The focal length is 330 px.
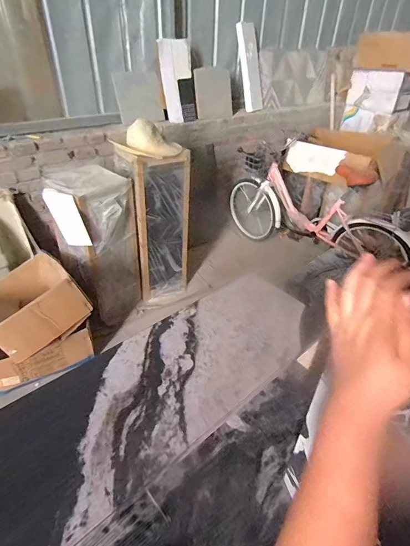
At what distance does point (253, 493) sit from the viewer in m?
0.616

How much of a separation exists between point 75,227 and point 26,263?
1.592ft

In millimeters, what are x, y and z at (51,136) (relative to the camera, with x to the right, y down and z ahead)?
(-858, -765, 1849)

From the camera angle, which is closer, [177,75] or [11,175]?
[11,175]

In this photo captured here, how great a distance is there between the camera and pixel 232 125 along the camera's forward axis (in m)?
2.359

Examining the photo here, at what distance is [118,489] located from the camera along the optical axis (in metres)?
0.464

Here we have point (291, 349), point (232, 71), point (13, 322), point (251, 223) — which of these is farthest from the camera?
point (251, 223)

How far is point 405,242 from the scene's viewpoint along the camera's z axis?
188.5cm

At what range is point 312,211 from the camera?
251.3cm

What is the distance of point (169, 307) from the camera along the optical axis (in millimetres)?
2060

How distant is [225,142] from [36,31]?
4.202 feet

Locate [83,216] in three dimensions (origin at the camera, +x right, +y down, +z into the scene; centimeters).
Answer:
(-55.2, -25.8, 149.9)

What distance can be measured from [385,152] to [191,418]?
2.445m

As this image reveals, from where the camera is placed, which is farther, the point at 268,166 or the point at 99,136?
the point at 268,166

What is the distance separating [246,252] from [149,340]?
1967mm

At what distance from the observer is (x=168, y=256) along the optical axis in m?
1.955

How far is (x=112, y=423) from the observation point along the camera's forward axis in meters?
0.535

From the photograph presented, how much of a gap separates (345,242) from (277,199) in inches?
21.48

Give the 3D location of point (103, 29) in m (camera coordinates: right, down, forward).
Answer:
(-0.561, -1.345, 1.822)

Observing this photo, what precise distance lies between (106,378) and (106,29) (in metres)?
2.009

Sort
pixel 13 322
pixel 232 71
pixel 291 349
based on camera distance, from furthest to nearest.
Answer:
pixel 232 71 → pixel 13 322 → pixel 291 349

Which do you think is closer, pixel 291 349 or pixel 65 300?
pixel 291 349

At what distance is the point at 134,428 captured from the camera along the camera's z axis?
1.746 feet
